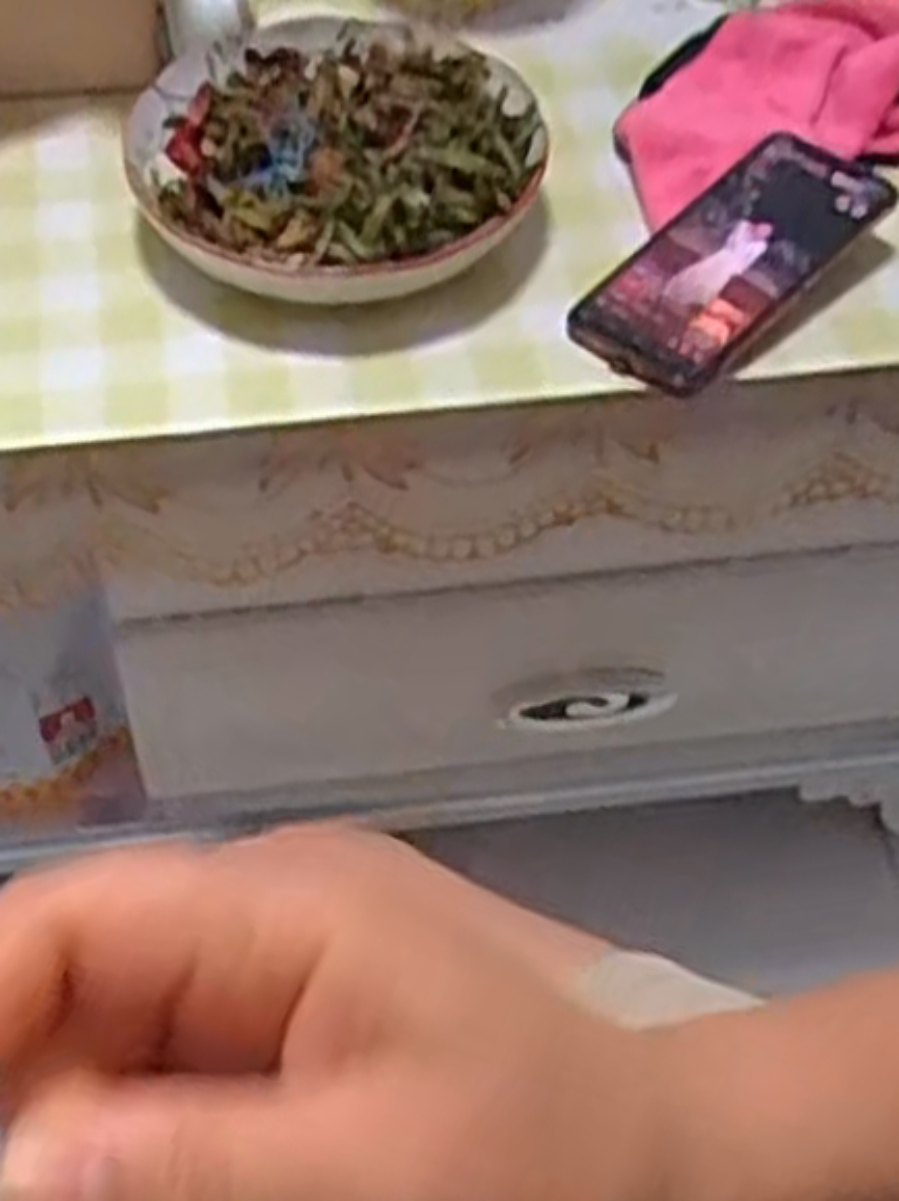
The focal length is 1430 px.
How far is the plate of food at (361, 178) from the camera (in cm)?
73.0
